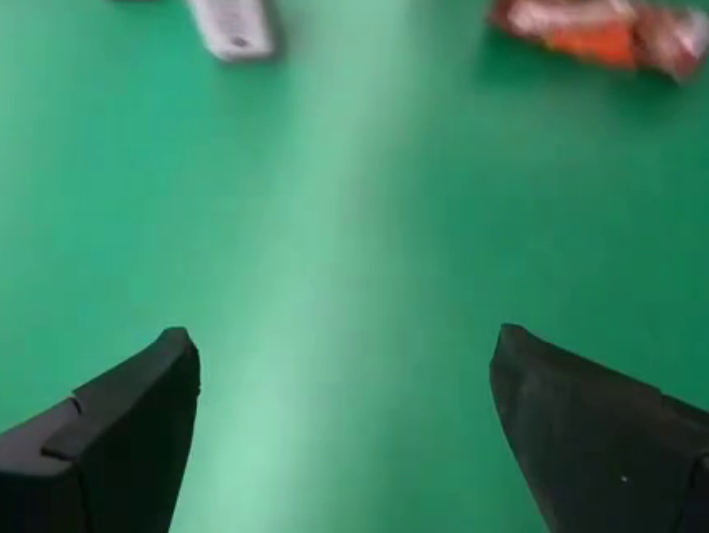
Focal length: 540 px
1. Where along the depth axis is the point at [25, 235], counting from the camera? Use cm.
Roughly 31.2 centimeters.
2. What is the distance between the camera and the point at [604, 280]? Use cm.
Roughly 29.1 centimeters.
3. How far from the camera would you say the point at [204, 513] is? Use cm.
Roughly 25.3 centimeters.
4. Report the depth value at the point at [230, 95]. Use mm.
Roughly 346 millimeters.
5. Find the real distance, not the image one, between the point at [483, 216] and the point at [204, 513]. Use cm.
Roughly 21.3 centimeters.
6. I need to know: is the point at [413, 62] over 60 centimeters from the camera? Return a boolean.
False
